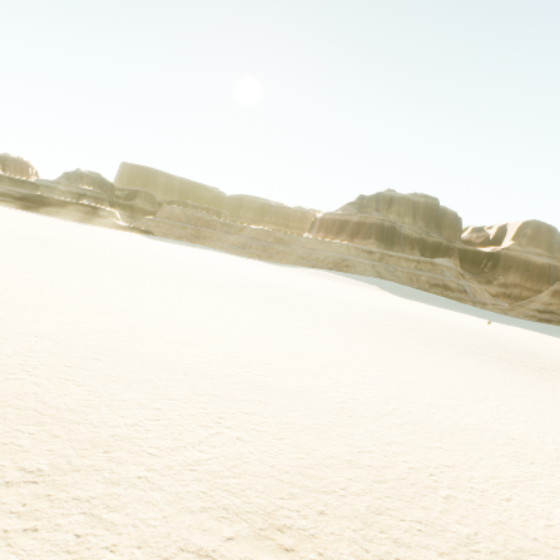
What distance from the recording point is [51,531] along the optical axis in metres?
3.41

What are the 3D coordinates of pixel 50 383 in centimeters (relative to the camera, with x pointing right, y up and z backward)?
(-408, -185, -654)

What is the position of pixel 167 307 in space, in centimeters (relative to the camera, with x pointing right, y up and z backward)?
(-464, -117, -1589)

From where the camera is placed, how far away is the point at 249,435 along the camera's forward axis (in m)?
6.50

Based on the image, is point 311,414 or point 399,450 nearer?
point 399,450

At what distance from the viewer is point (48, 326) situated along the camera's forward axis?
9766mm

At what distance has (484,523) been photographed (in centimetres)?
563

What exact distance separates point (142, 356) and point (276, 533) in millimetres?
6008

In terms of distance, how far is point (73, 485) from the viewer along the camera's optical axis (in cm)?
414

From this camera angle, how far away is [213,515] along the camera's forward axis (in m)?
4.27

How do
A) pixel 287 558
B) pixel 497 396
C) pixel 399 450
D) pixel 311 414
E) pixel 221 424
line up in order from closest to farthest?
pixel 287 558 → pixel 221 424 → pixel 399 450 → pixel 311 414 → pixel 497 396

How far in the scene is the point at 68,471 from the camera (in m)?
4.35

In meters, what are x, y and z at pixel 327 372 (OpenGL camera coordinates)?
(1.34, -2.76, -11.67)

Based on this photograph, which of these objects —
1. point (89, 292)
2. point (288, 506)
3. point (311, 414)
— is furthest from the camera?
point (89, 292)

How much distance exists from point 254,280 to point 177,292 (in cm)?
1967

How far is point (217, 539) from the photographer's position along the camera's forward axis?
12.9 feet

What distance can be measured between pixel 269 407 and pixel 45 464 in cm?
444

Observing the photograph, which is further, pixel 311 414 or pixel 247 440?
pixel 311 414

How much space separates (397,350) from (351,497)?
13445 millimetres

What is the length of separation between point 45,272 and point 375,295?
49685 mm

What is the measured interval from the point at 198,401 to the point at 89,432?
7.79 ft

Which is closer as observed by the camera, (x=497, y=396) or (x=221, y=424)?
(x=221, y=424)

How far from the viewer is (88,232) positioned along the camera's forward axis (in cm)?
6292
